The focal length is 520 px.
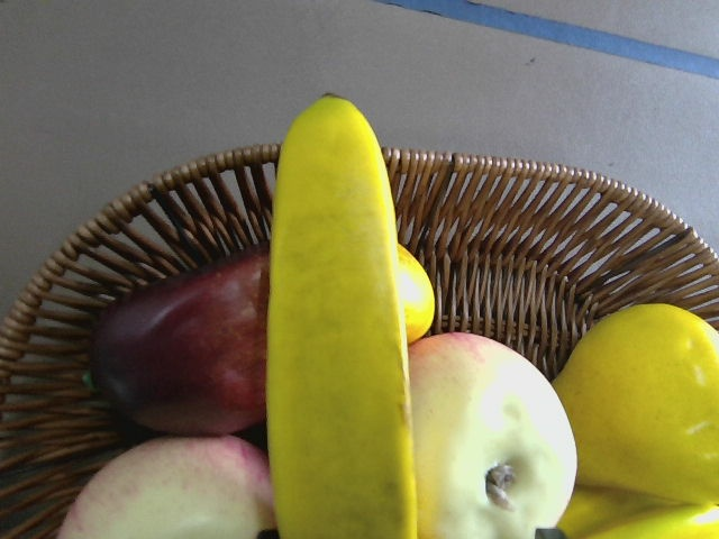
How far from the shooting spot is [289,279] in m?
0.139

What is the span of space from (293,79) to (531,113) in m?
0.114

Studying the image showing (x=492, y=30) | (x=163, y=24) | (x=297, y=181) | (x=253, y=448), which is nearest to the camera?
(x=297, y=181)

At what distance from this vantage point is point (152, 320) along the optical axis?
16.1cm

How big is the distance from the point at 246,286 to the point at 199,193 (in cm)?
4.3

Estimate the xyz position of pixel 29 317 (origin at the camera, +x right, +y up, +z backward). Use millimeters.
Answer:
(-108, -16, -169)

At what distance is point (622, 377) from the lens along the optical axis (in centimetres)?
19.2

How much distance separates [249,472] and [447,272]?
11.7 cm

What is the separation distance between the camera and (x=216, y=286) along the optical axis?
164 millimetres

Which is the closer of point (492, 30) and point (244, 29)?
point (244, 29)

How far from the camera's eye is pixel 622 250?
0.746 feet

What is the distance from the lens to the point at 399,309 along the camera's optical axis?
0.444 ft

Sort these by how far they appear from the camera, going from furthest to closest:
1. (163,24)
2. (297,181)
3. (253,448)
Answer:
(163,24) → (253,448) → (297,181)

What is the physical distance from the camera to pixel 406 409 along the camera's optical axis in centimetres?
13.1

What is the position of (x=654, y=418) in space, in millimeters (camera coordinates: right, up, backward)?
(103, -53, -182)

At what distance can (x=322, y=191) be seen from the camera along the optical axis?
144mm

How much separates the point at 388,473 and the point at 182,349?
0.242 feet

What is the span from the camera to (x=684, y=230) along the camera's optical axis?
21.4 cm

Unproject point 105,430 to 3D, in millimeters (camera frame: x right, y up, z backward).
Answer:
(-98, -62, -198)

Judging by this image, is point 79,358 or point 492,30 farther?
point 492,30

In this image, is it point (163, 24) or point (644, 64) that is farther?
point (644, 64)

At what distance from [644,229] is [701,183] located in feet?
0.268

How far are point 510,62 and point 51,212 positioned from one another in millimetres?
215
